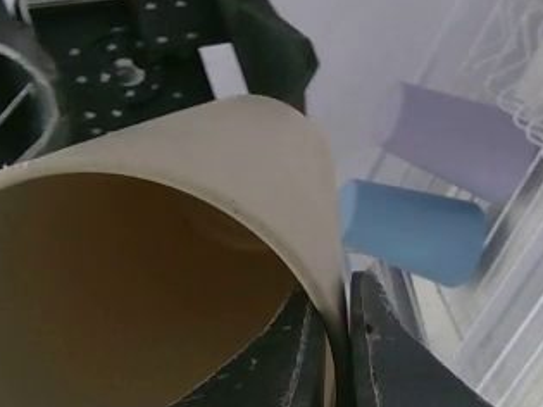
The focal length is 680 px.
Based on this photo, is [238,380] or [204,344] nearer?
[238,380]

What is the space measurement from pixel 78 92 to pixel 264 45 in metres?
0.086

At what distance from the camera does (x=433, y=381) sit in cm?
8.5

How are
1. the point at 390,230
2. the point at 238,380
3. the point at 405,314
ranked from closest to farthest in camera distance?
the point at 238,380 < the point at 390,230 < the point at 405,314

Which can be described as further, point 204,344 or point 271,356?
point 204,344

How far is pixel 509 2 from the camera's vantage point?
703 millimetres

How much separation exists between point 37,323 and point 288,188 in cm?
6.8

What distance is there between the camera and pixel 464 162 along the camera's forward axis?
57.0 centimetres

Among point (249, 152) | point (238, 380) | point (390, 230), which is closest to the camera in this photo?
point (238, 380)

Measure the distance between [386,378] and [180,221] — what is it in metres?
0.145

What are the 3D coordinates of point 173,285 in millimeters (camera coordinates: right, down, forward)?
(-29, 24, 206)

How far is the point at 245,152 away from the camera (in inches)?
5.79

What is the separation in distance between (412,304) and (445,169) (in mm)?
228

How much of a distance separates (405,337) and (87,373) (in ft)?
0.315

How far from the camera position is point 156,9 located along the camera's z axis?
1.080ft

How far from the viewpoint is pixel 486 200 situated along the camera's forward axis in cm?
61.3

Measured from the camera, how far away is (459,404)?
7.7 centimetres

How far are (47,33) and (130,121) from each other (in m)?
0.061

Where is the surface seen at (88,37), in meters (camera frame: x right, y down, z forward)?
(-0.087, -0.080, 0.335)

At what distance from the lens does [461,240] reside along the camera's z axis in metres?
0.605

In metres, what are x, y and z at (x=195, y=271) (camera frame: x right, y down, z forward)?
(-0.023, 0.021, 0.216)

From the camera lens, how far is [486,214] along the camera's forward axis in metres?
0.642
